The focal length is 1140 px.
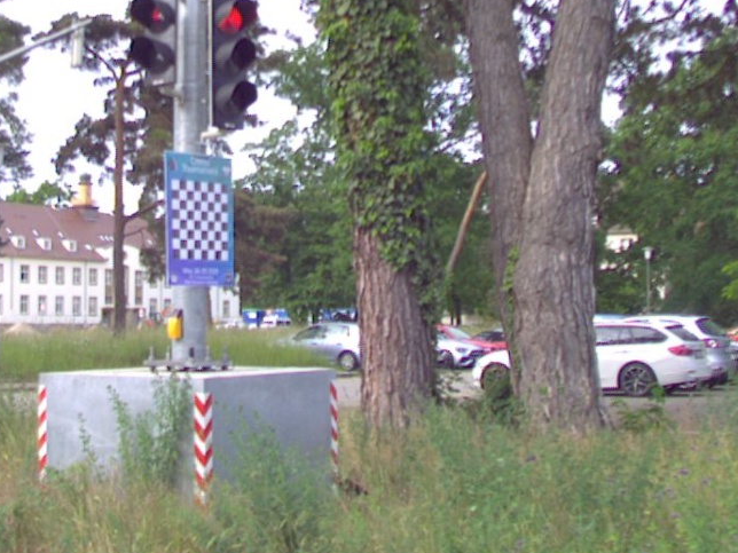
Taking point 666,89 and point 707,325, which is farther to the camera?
point 707,325

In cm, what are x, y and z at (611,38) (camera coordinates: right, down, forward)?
(212, -208, 1073)

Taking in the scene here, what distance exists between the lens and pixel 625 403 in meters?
10.9

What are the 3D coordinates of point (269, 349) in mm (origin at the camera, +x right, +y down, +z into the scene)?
(-2876, 2042, 32536)

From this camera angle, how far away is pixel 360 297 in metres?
10.2

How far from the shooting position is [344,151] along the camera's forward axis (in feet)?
33.1

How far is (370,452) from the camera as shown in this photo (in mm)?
8975

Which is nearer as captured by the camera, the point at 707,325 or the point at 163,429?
the point at 163,429

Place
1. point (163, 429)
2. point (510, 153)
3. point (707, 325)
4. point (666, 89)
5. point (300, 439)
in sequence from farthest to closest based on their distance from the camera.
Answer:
point (707, 325)
point (666, 89)
point (510, 153)
point (300, 439)
point (163, 429)

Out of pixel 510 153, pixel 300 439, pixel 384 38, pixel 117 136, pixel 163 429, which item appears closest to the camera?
pixel 163 429

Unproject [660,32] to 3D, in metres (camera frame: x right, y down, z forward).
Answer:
(3.30, -2.75, 13.97)

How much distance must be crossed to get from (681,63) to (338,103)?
7017 millimetres

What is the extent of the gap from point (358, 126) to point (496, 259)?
1768 mm

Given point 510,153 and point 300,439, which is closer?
point 300,439

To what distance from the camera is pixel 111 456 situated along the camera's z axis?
680cm

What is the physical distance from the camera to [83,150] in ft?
134

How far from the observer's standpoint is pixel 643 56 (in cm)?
1401

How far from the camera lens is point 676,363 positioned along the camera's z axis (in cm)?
2227

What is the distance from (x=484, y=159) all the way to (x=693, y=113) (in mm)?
6257

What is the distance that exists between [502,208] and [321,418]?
385 cm

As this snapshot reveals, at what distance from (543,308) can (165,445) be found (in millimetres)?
4630

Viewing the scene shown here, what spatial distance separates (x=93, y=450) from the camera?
6.62 m

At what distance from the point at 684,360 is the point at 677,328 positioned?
777mm
